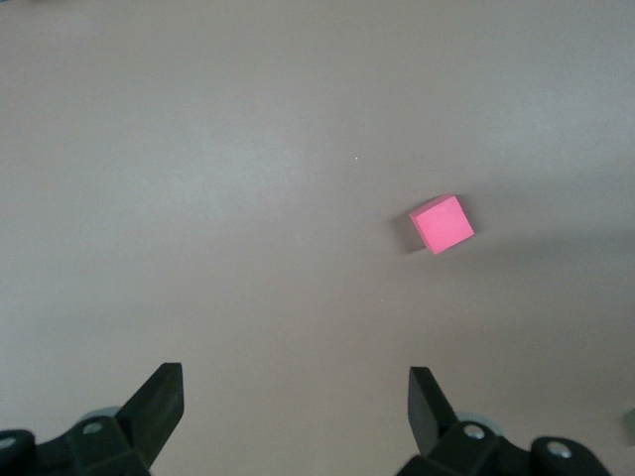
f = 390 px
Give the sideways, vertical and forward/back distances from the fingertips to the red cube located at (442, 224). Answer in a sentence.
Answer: Travel 173 millimeters right, 55 millimeters up and 361 millimeters forward.
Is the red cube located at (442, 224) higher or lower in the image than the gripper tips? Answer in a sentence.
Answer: In the image, the red cube located at (442, 224) appears higher than the gripper tips.
